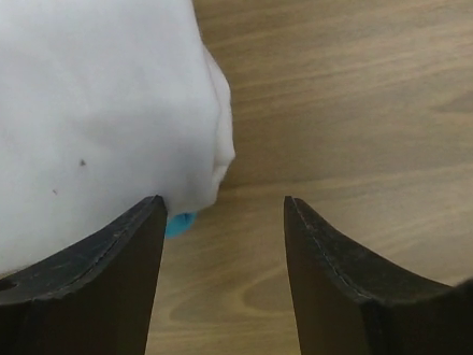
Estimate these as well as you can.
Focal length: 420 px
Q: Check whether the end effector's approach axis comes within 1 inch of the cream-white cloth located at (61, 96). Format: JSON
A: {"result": false}
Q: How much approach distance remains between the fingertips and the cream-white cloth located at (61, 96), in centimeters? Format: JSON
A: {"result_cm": 2.2}
